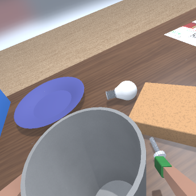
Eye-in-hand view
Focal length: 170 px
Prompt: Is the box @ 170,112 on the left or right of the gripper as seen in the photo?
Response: right

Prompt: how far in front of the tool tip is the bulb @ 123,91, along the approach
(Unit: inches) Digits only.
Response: 5.0

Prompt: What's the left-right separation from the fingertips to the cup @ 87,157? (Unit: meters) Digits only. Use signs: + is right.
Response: -0.014

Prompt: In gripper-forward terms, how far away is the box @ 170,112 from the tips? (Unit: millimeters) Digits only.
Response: 66

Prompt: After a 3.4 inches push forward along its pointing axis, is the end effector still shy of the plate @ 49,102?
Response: yes

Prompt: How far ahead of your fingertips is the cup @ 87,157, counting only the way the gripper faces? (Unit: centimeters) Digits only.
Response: 1.3

